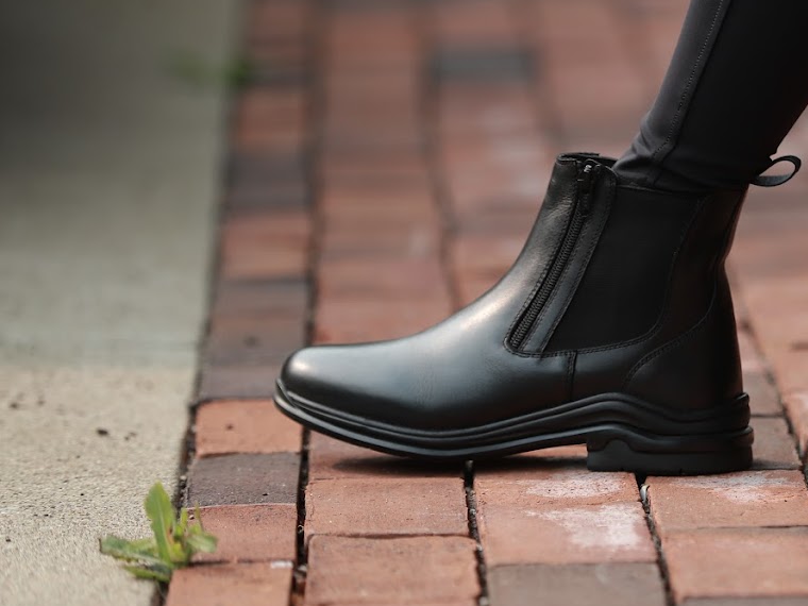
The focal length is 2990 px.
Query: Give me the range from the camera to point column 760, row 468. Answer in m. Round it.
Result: 1.7
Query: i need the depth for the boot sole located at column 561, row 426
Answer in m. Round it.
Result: 1.7
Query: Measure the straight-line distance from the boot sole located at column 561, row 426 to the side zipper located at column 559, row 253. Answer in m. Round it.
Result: 0.1
